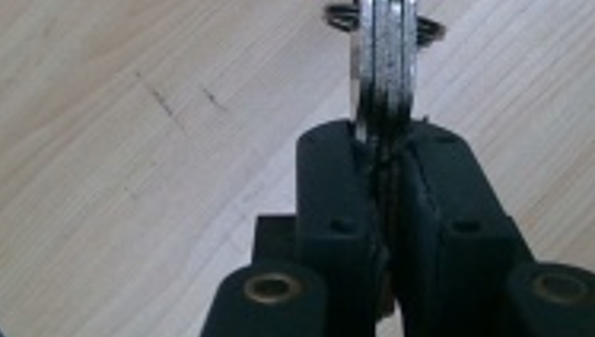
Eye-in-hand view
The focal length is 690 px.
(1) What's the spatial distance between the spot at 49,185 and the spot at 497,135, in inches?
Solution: 8.9in.
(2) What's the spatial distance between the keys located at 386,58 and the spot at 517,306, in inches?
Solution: 1.7in.
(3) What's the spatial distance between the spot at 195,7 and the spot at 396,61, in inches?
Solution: 10.0in.
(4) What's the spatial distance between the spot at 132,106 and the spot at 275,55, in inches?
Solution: 3.1in.
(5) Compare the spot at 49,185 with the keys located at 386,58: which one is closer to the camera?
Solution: The keys located at 386,58.
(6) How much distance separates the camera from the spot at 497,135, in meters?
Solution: 0.300m.
